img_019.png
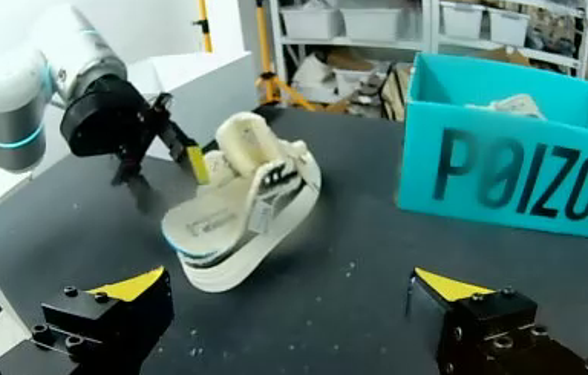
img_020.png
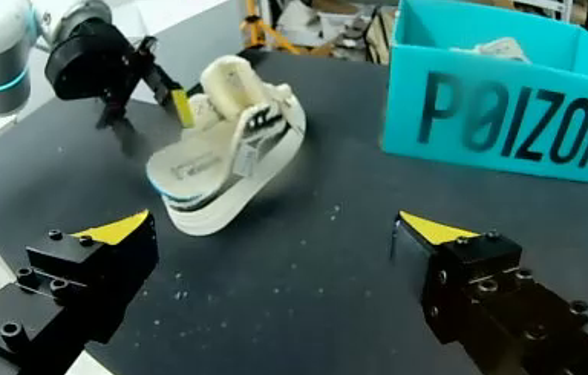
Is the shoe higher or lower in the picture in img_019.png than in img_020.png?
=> Lower.
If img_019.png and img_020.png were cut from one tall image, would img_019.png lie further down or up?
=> Up.
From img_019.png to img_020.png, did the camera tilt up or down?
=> Down.
